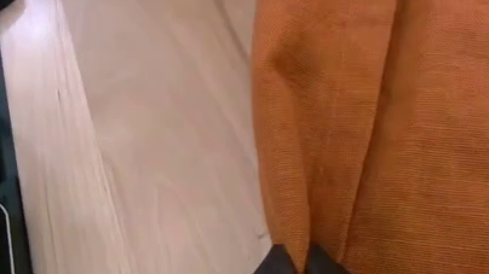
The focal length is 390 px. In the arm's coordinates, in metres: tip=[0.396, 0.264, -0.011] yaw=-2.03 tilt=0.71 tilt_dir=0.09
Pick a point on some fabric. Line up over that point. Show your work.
Fabric: pixel (450, 86)
Spot straight below the gripper: (302, 259)
Error right in the image ≈ 0.042 m
Error up in the image ≈ 0.045 m
Image right, in the arm's axes = (cos(yaw), sin(yaw)) = (cos(-2.03), sin(-2.03)) = (-0.443, -0.896)
Image up, in the arm's axes = (-sin(yaw), cos(yaw)) = (0.896, -0.443)
Move = error right × image right + error up × image up = 0.042 × (-0.443, -0.896) + 0.045 × (0.896, -0.443) = (0.022, -0.058) m
Target = tip + move = (0.396, 0.264) + (0.022, -0.058) = (0.418, 0.206) m
Distance to move = √(0.022² + (-0.058)²) = 0.062 m
Lined up before moving (within 0.02 m)? 0.062 ≥ 0.02, so no
